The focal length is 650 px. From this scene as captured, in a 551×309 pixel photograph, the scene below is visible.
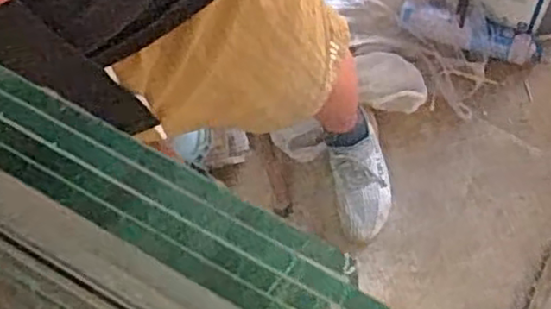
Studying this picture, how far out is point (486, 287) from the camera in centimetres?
126.0

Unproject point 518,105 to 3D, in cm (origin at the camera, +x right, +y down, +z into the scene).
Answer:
(52.1, -10.2, 132.2)

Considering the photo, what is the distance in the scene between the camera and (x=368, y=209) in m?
1.376

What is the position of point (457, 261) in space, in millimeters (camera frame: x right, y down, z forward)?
(370, 218, 1294)

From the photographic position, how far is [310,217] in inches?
55.45

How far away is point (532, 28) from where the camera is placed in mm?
1282

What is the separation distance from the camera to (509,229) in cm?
127.3

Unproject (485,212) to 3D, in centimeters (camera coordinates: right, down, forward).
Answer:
(43.5, 12.3, 130.1)

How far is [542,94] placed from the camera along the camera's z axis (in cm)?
133.1

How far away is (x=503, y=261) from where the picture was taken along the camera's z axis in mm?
1264

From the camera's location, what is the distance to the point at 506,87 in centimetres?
132.6

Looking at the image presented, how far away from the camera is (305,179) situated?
141.8 cm
